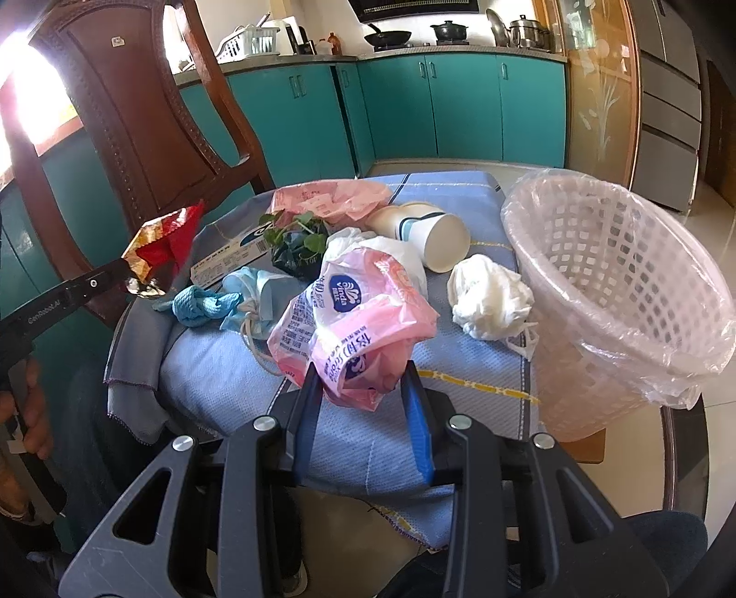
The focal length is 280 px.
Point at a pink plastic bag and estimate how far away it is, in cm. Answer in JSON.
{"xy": [359, 320], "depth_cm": 10.9}
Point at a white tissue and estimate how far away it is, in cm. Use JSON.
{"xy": [489, 297], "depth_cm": 15.5}
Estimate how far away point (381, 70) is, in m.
1.30
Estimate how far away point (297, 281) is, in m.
0.24
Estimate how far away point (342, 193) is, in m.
0.27
